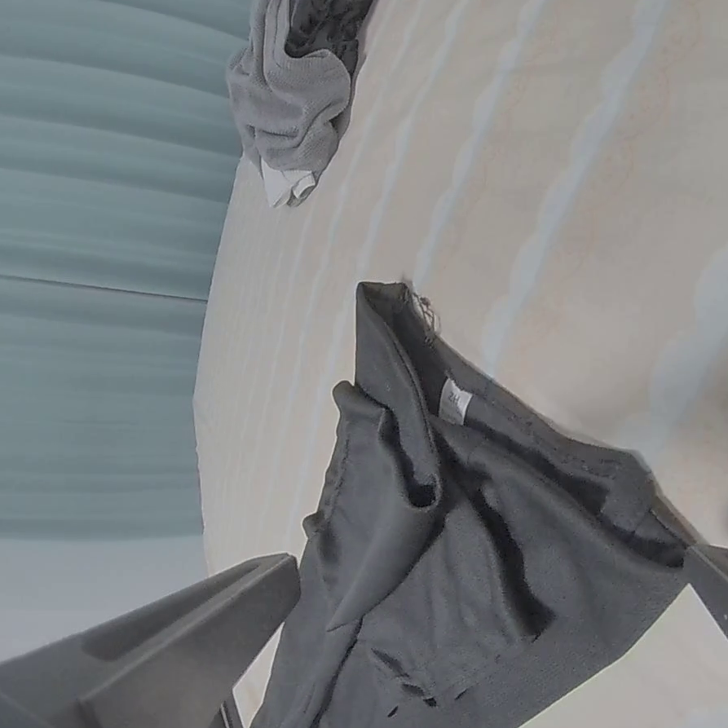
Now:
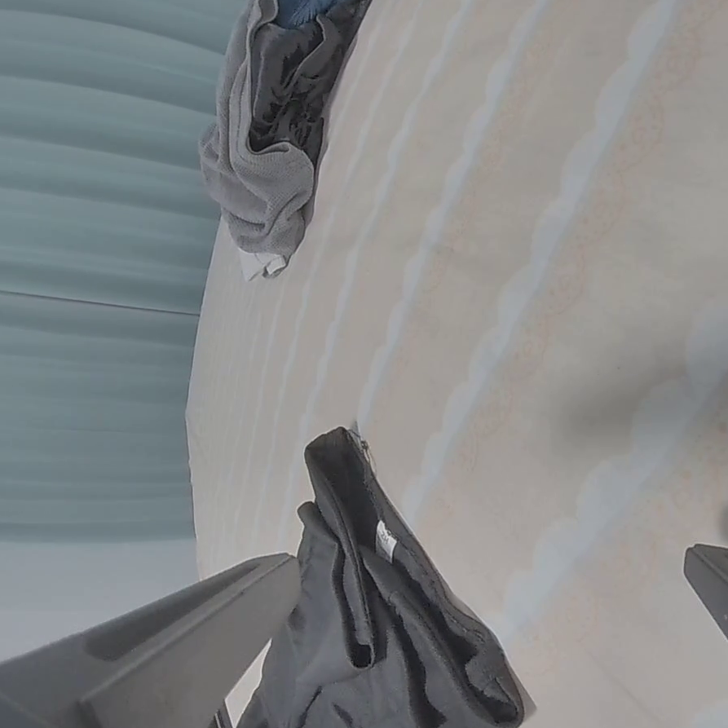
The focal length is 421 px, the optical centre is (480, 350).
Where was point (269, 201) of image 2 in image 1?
[304, 107]
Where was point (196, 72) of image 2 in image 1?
[210, 54]
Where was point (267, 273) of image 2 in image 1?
[294, 197]
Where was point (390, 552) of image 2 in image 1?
[462, 410]
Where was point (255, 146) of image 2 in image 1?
[292, 54]
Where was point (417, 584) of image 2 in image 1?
[504, 436]
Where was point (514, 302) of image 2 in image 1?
[621, 70]
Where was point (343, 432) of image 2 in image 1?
[400, 286]
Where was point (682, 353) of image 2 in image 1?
out of view
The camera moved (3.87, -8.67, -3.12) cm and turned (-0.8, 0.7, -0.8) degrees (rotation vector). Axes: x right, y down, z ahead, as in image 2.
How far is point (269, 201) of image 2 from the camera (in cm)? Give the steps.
In image 1: (304, 107)
Lens distortion: too large to triangulate
Estimated depth ≈ 35.4 cm
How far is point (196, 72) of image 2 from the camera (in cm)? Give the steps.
In image 1: (210, 54)
Lens distortion: too large to triangulate
Estimated depth ≈ 105.9 cm
